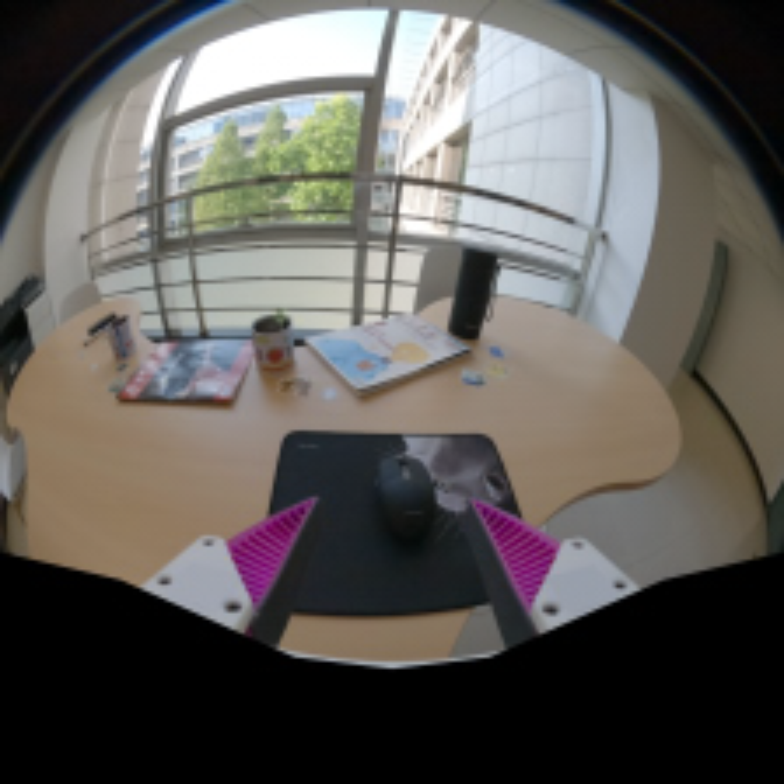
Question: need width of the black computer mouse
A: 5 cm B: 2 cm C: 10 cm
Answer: A

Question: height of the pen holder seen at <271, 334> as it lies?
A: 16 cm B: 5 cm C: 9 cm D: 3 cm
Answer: C

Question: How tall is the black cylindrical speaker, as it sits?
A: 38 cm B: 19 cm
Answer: B

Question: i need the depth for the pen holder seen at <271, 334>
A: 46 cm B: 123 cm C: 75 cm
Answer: A

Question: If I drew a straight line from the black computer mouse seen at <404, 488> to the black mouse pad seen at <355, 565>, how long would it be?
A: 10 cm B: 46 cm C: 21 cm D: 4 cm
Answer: A

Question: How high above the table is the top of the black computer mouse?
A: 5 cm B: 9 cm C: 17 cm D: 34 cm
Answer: A

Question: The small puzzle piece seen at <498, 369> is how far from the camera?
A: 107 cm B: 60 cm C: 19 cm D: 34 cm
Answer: B

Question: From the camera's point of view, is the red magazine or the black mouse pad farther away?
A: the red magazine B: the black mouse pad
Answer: A

